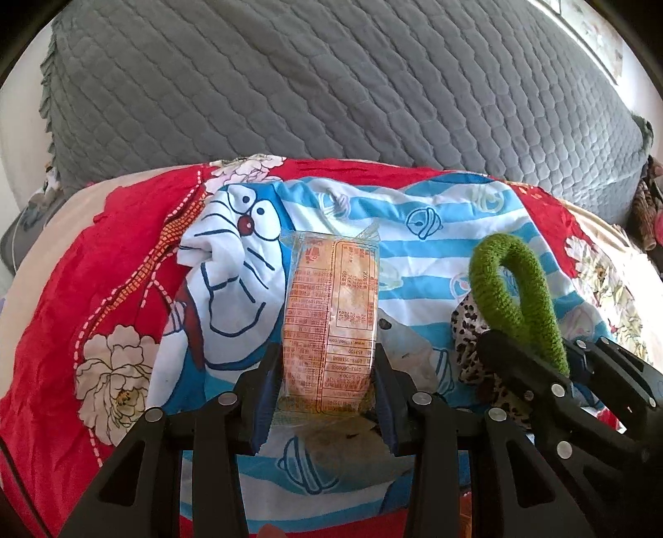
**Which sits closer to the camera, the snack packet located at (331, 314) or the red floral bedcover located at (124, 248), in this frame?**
Pretty sure it's the snack packet.

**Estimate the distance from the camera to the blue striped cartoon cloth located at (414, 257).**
Maybe 219 millimeters.

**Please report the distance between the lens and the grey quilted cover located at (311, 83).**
It's 311 millimeters away.

